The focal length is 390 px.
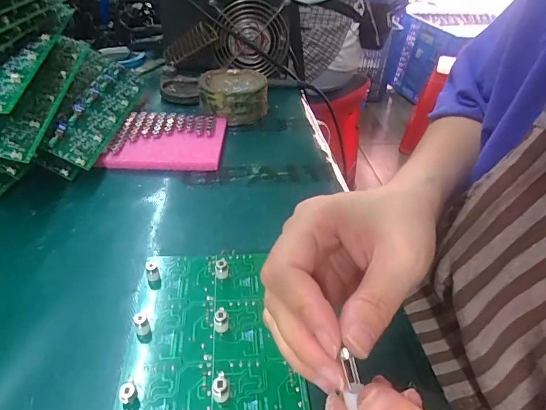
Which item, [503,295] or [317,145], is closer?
[503,295]

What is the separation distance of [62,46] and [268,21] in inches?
10.87

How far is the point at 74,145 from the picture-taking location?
383 mm

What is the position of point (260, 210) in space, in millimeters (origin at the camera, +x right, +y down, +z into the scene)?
(-12, 5, 374)

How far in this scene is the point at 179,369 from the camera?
0.23 meters

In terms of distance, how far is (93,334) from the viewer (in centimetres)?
25.7

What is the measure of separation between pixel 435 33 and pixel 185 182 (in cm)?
192.0

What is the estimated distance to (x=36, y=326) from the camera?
0.26 m

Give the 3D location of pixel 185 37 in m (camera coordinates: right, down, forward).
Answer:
(-0.125, -0.236, 0.550)

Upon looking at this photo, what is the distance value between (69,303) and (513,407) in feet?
0.95

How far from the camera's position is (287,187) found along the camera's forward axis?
1.334 feet

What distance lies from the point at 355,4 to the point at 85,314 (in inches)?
44.00

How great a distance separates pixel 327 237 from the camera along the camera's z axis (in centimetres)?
18.8

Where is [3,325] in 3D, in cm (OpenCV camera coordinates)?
(-18.2, 8.2, 25.4)

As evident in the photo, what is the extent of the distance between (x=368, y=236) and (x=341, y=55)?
3.306 ft

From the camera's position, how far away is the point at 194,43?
56.3 cm

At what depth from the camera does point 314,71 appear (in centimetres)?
108.9

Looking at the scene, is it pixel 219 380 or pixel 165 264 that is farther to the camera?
pixel 165 264

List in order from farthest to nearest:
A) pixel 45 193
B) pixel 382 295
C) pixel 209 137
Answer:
pixel 209 137, pixel 45 193, pixel 382 295

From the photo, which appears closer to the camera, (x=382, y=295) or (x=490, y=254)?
(x=382, y=295)

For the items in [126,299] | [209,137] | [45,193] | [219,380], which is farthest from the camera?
[209,137]

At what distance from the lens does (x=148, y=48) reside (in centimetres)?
63.8

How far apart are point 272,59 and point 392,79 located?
5.761 feet
